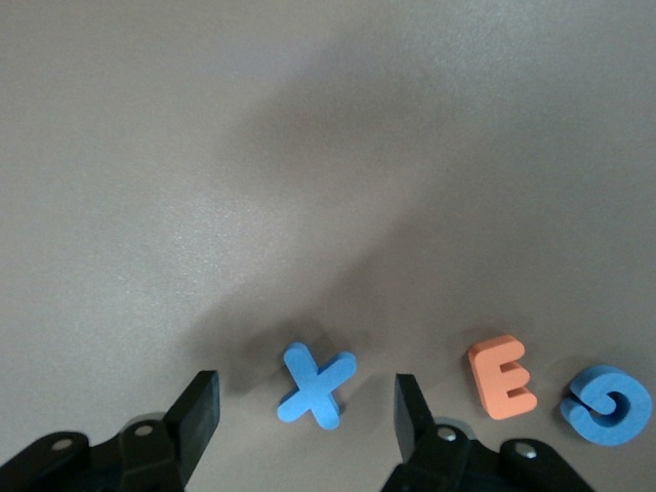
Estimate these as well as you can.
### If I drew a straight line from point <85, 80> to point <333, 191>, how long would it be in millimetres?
102 millimetres.

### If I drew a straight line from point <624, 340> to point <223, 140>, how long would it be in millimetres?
184 millimetres.

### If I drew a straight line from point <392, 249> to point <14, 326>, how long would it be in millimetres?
157 millimetres.

